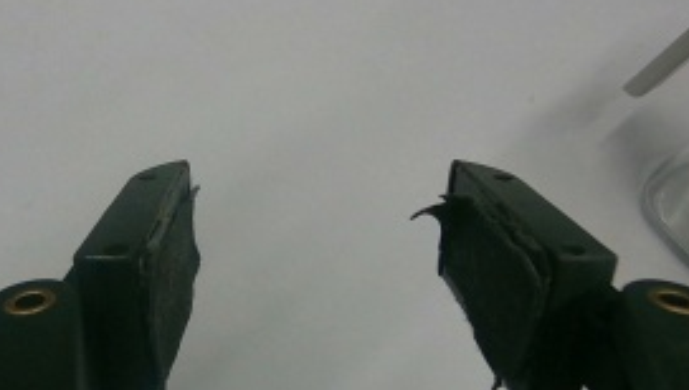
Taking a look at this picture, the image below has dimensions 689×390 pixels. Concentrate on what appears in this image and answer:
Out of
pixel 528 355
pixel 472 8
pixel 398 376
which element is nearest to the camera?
pixel 528 355

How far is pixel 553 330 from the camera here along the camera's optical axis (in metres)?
0.083

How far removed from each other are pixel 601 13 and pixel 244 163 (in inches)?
9.40

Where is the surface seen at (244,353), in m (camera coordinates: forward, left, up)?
(0.192, 0.036, -0.057)

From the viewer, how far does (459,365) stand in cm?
20.9

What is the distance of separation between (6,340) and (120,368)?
0.019 meters

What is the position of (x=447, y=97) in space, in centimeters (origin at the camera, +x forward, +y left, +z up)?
(28.0, -4.9, 4.8)

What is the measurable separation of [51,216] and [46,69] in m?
0.077

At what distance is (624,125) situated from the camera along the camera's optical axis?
0.969 feet

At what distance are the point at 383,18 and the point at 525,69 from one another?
7.9 cm

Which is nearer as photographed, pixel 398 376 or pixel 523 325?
pixel 523 325

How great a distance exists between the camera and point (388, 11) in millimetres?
305

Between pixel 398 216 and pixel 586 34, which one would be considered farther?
pixel 586 34

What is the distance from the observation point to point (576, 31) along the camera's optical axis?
0.328 m

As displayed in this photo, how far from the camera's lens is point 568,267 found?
79 millimetres

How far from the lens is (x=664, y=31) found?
346 millimetres

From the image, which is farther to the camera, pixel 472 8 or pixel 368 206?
pixel 472 8

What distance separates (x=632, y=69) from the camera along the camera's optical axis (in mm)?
321

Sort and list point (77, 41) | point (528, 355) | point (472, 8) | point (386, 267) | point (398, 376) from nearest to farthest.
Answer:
point (528, 355) < point (398, 376) < point (386, 267) < point (77, 41) < point (472, 8)

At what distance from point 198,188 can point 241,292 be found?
0.049 m

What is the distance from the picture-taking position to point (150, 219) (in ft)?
0.275

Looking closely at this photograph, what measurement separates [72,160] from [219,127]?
0.064 meters

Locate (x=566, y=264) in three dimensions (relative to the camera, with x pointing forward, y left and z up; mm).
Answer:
(79, -30, -10)
